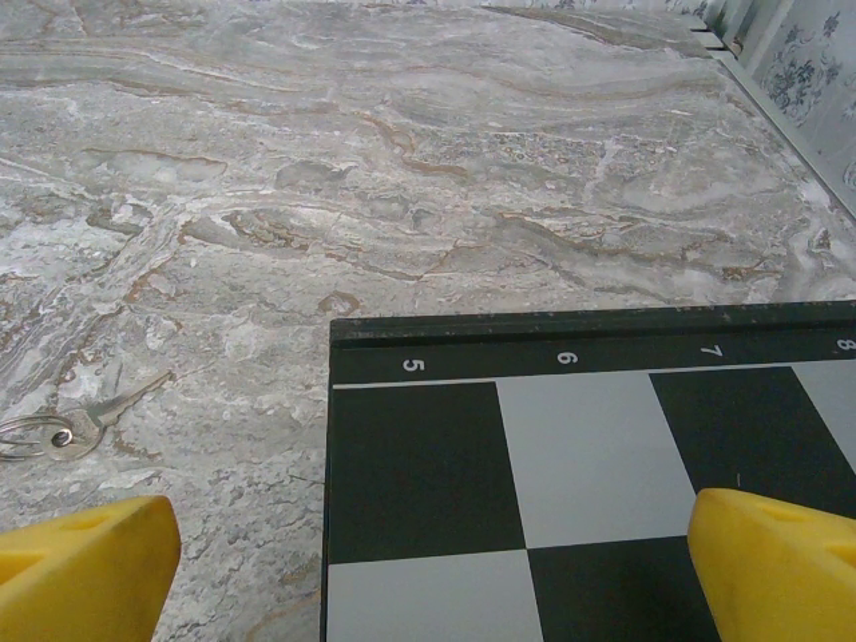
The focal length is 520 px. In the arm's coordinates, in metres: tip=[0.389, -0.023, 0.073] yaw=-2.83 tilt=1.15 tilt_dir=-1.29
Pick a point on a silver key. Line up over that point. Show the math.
Silver key: at (78, 428)
Where the gripper would land: (431, 546)
Offset right in the image ≈ -0.106 m
Offset up in the image ≈ 0.045 m
Image right, in the arm's axes = (cos(yaw), sin(yaw)) = (cos(-2.83), sin(-2.83)) = (-0.952, -0.307)
Image up, in the arm's axes = (-sin(yaw), cos(yaw)) = (0.307, -0.952)
Move = offset right × image right + offset up × image up = -0.106 × (-0.952, -0.307) + 0.045 × (0.307, -0.952) = (0.115, -0.010) m
Target = tip + move = (0.389, -0.023) + (0.115, -0.010) = (0.504, -0.033) m
Distance to move = √(0.115² + (-0.010)²) = 0.115 m
Lined up before the move (within 0.02 m)? 0.115 ≥ 0.02, so no
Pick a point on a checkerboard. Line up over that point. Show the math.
Checkerboard: at (589, 468)
Where the gripper would land: (431, 546)
Offset right in the image ≈ 0.036 m
Offset up in the image ≈ 0.017 m
Image right, in the arm's axes = (cos(yaw), sin(yaw)) = (cos(-2.83), sin(-2.83)) = (-0.952, -0.307)
Image up, in the arm's axes = (-sin(yaw), cos(yaw)) = (0.307, -0.952)
Move = offset right × image right + offset up × image up = 0.036 × (-0.952, -0.307) + 0.017 × (0.307, -0.952) = (-0.029, -0.027) m
Target = tip + move = (0.389, -0.023) + (-0.029, -0.027) = (0.360, -0.050) m
Distance to move = √((-0.029)² + (-0.027)²) = 0.040 m
Lined up before the move (within 0.02 m)? 0.040 ≥ 0.02, so no
